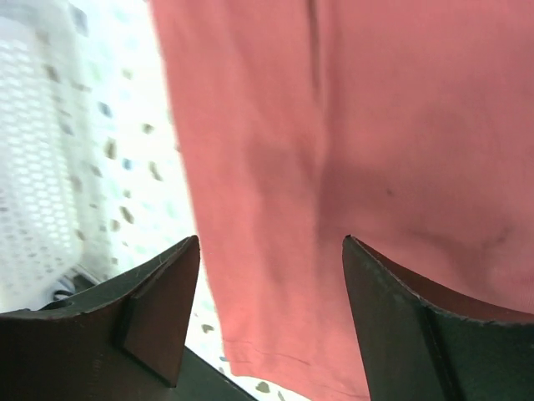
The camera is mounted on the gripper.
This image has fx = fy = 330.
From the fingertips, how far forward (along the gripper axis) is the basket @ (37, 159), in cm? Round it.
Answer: 18 centimeters
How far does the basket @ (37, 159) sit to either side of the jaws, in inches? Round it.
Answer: left 10 inches
